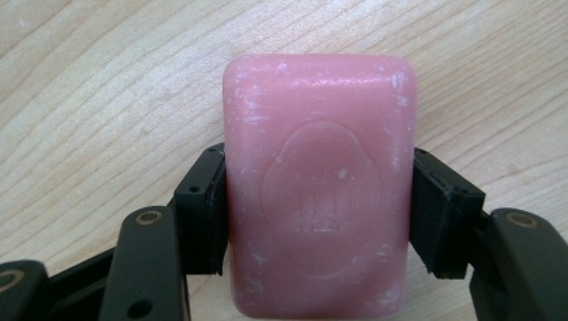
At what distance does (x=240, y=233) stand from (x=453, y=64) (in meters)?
0.09

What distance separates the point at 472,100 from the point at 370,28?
0.147 ft

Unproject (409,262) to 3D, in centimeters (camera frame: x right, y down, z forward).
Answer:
(4.9, 4.0, 11.3)

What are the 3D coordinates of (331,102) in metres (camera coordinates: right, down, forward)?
(0.011, -0.013, 0.067)

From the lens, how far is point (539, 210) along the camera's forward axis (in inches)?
4.27

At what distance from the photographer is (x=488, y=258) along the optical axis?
0.204ft

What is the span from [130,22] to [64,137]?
4.9cm

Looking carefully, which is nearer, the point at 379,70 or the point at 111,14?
the point at 379,70

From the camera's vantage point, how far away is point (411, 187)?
0.08 m

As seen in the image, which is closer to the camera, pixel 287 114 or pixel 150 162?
pixel 287 114

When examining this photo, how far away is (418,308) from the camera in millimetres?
115

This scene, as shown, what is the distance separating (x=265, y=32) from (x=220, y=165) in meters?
0.05

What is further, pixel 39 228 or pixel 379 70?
pixel 39 228

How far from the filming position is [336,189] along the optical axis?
2.75 inches

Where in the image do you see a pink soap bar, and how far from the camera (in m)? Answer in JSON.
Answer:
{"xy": [319, 182], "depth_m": 0.069}

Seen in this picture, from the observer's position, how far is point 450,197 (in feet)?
0.21

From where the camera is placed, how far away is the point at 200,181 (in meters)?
0.07

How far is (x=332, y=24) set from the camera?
0.329 feet
